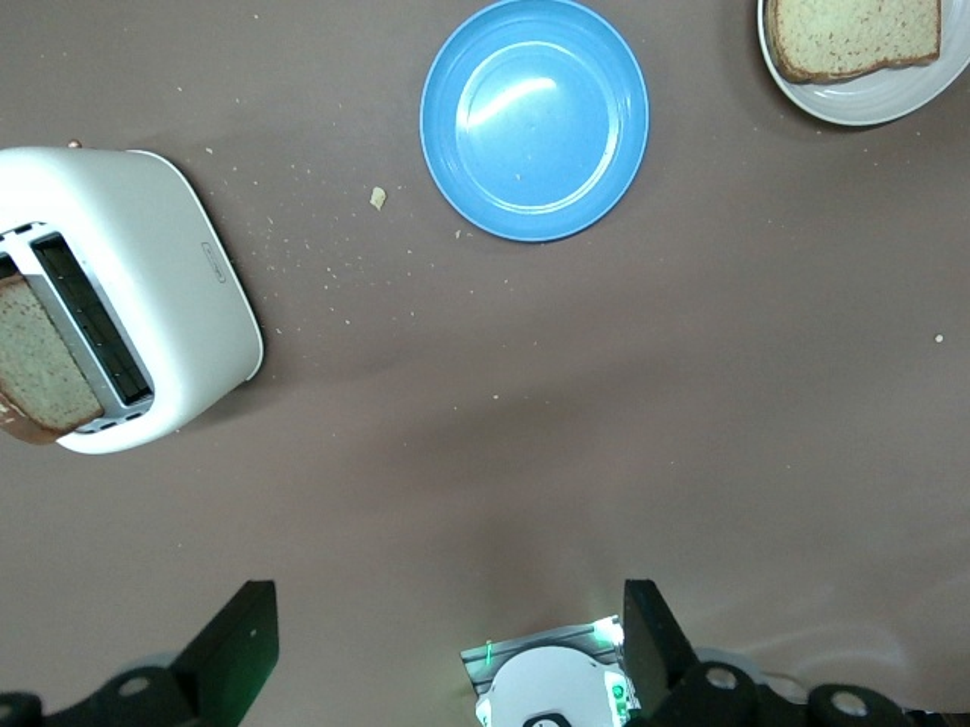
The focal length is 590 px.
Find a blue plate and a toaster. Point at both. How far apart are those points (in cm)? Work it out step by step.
Blue plate: pixel (534, 102), depth ≈ 51.8 cm
Toaster: pixel (106, 230), depth ≈ 40.6 cm
Offset across the image ≈ 33.7 cm
Depth offset = 51.8 - 40.6 = 11.2 cm
Straight-line distance = √(offset across the image² + depth offset²) = √(33.7² + 11.2²) = 35.5 cm
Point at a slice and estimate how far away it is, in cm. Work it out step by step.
Position in the image: (823, 41)
Edges: (769, 41), (940, 41)
Size in the image = 940 - 769 = 171 px
Physical size ≈ 14.4 cm
Distance = focal length · physical size / size in the image = 590 · 14.4 / 171 = 49.7 cm
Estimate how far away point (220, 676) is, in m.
0.12
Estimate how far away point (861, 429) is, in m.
0.62
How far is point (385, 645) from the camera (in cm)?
71.0
